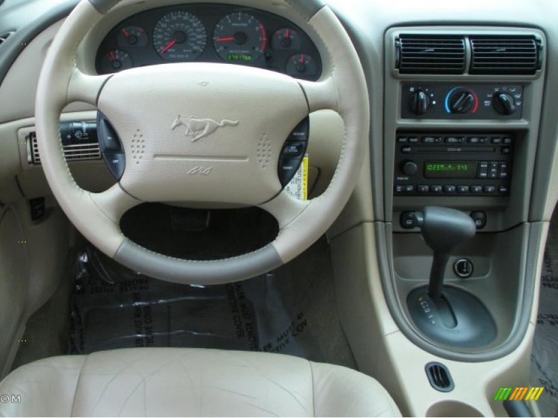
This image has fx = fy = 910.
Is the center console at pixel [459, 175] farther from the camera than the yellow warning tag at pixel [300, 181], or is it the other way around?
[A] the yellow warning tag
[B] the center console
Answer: [B]
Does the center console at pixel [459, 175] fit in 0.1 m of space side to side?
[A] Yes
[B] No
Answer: [B]
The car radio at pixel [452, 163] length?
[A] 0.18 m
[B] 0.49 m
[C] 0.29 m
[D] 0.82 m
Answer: [A]
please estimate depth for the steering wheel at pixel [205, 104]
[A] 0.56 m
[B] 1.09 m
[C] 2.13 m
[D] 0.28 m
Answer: [B]
